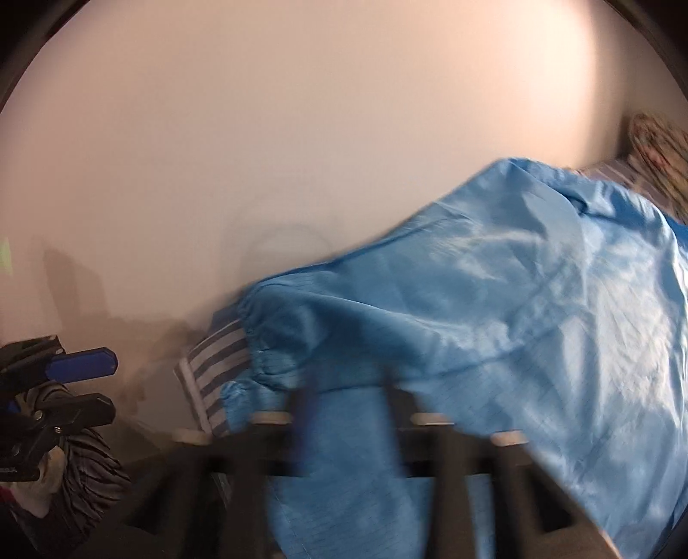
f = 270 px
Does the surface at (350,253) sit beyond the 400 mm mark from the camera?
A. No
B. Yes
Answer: A
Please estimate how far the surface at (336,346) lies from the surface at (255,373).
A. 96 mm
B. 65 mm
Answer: B
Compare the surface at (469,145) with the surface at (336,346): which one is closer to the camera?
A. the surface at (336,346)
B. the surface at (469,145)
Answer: A
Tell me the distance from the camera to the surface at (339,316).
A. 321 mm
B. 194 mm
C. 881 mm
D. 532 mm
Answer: B
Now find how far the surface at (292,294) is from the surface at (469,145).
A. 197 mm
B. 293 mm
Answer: B
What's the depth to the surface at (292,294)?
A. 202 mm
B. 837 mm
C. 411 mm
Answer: A
